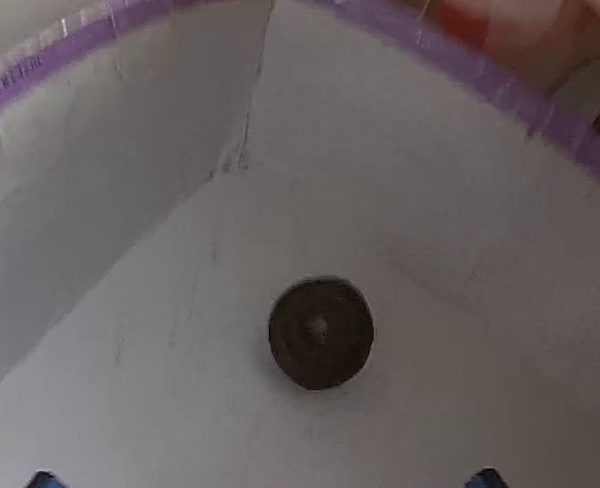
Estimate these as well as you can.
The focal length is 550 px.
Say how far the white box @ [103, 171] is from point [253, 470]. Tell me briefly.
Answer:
Somewhere around 12.6 centimetres.
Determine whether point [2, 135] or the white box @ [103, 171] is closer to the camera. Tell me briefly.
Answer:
Point [2, 135] is closer to the camera.
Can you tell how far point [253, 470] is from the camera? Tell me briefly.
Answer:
Around 19.3 centimetres.
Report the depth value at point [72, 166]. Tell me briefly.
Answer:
The depth is 17.8 centimetres.
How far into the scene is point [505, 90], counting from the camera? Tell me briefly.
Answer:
18.6 centimetres or so.
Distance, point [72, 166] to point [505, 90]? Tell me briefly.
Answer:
They're about 15.6 centimetres apart.
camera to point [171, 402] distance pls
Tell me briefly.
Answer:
Around 20.1 centimetres.
